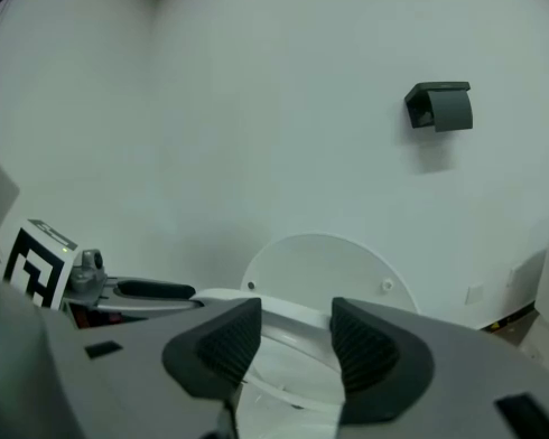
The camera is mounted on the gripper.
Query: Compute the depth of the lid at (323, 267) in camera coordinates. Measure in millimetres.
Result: about 258 millimetres
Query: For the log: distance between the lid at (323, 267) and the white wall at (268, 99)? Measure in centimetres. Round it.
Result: about 52 centimetres
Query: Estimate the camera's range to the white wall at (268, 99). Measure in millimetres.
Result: about 476 millimetres
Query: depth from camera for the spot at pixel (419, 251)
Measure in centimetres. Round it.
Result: about 43 centimetres
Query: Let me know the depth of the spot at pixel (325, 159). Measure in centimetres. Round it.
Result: about 47 centimetres
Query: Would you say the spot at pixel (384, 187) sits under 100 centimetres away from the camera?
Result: yes
